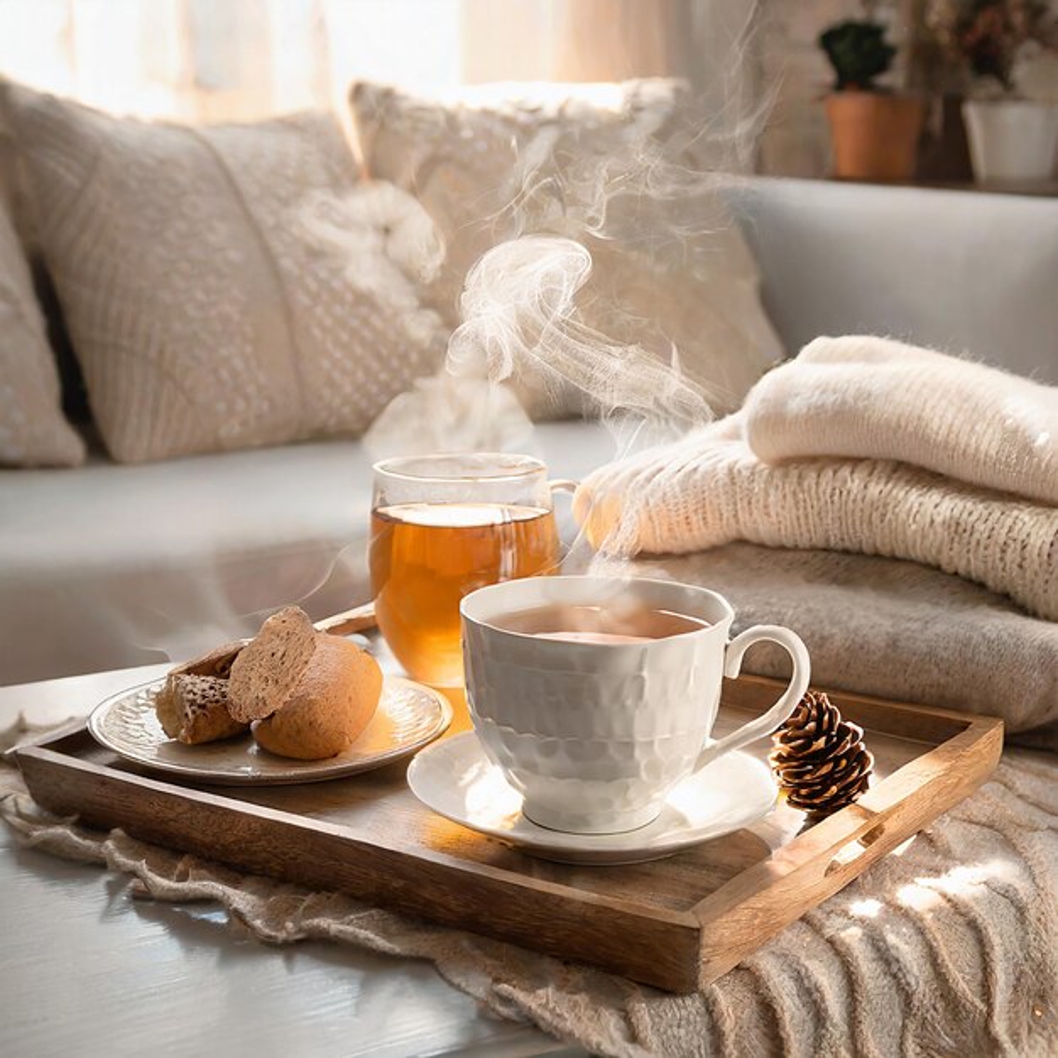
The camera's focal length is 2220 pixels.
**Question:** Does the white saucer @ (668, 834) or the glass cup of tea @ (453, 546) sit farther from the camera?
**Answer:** the glass cup of tea

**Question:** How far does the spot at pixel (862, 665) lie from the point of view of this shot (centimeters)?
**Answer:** 103.9 cm

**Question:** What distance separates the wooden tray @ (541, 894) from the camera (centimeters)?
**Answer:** 78.8 cm

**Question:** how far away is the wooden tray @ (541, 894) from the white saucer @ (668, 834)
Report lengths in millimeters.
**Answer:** 72 mm

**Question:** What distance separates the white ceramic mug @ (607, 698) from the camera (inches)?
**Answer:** 32.3 in

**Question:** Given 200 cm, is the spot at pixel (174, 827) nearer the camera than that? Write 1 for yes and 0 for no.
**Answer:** 1

